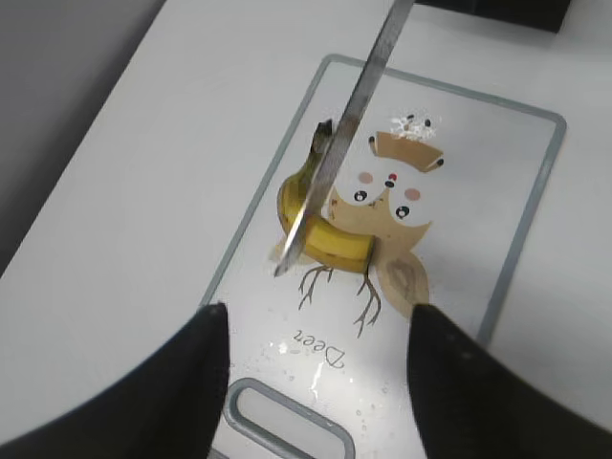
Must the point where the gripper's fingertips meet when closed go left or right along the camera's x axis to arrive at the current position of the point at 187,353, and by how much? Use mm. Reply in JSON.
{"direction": "left", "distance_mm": 25}

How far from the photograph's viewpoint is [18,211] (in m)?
0.492

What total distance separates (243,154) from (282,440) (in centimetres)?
25.0

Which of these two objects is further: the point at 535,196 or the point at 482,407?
the point at 535,196

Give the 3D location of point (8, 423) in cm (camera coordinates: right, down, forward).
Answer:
(-27.0, 18.8, 42.4)

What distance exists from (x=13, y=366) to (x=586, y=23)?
0.599 metres

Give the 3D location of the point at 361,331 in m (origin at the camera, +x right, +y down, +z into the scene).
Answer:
(0.043, 0.094, 0.376)

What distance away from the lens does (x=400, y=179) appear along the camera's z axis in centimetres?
40.4

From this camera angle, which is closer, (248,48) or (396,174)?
(396,174)

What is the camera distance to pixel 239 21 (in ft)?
1.616

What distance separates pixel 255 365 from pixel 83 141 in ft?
0.970

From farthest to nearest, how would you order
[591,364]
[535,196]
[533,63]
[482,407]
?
[533,63]
[535,196]
[591,364]
[482,407]

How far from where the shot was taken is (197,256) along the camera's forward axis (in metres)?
0.428

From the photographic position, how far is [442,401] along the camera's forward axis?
3.72 inches

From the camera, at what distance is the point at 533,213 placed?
14.81 inches

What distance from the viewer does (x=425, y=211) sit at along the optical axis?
392 mm

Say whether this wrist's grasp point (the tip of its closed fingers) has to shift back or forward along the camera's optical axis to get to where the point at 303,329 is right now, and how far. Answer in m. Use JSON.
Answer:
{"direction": "forward", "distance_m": 0.266}

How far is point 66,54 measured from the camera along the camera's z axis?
470mm

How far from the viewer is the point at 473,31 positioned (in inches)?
16.99

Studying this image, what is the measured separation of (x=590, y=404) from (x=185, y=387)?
13.71 inches

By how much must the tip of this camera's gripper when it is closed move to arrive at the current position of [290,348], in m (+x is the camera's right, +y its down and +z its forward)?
(-0.017, 0.078, 0.264)

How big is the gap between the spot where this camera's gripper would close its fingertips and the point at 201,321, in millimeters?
31

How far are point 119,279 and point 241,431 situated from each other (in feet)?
0.584

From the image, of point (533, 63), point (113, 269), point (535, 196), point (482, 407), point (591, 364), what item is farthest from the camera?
point (113, 269)

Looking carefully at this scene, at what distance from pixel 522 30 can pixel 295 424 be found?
0.388 meters

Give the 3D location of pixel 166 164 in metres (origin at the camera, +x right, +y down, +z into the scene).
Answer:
(-0.139, -0.048, 0.463)
